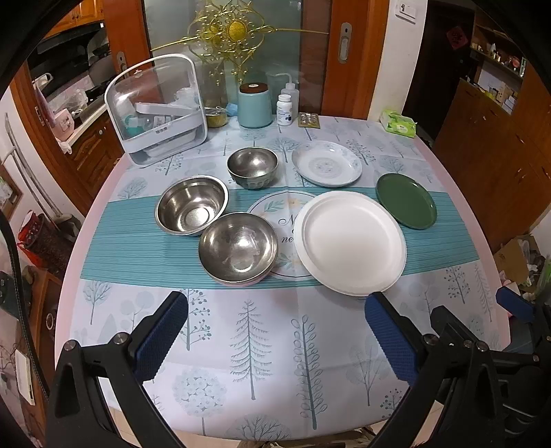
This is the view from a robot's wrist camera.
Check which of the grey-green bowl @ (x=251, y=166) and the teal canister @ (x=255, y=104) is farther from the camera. The teal canister, by depth.
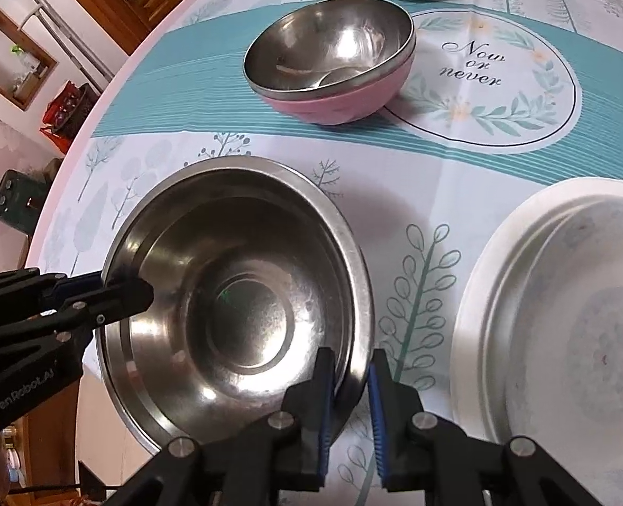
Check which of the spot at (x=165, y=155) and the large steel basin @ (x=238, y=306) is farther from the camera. The spot at (x=165, y=155), by depth.
